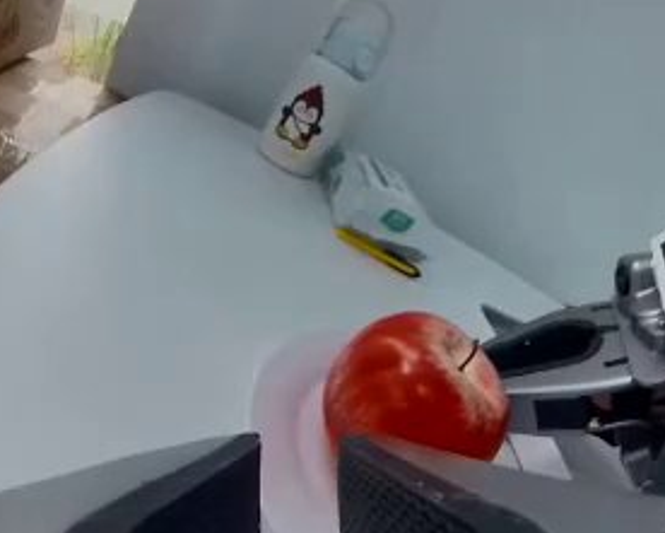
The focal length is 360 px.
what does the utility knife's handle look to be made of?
The handle looks like it's made of plastic.
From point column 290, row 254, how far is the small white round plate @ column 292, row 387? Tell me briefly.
roughly 12.4 centimetres
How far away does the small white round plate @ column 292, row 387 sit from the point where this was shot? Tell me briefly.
Close to 17.9 centimetres.
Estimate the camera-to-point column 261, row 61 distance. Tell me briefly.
Point column 261, row 61 sits about 48.0 centimetres away.
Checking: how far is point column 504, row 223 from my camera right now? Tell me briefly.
Roughly 82.1 centimetres.
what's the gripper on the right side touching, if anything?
a red apple
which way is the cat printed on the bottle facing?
it's a penguin, not a cat
